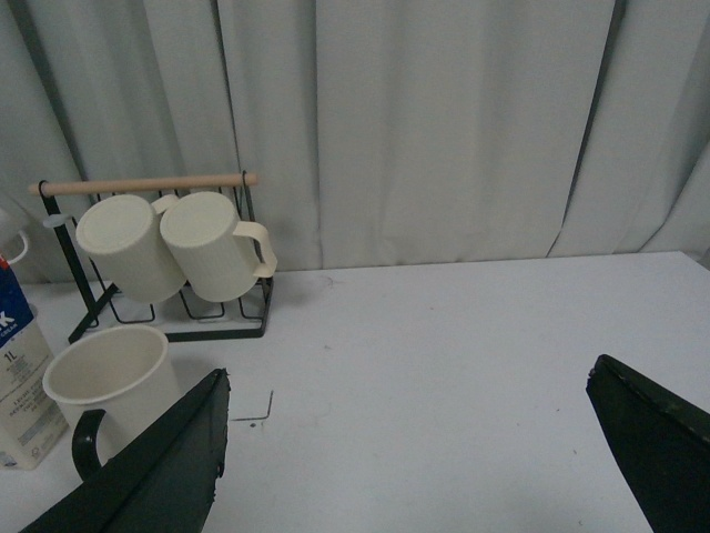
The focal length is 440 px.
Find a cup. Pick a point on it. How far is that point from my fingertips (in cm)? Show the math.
Where the fingertips would meet: pixel (390, 371), depth ≈ 10.0 cm
Cup: pixel (205, 235), depth ≈ 42.1 cm
Forward = object depth − fingertip depth = 42.1 − 10.0 = 32.1 cm
Right of the fingertips ≈ -15.1 cm
Down from the fingertips ≈ -5.7 cm
Distance = √(forward² + right² + down²) = √(32.1² + (-15.1)² + (-5.7)²) = 35.9 cm
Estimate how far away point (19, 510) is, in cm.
34.5
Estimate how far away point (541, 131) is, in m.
0.526
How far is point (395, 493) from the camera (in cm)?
35.0
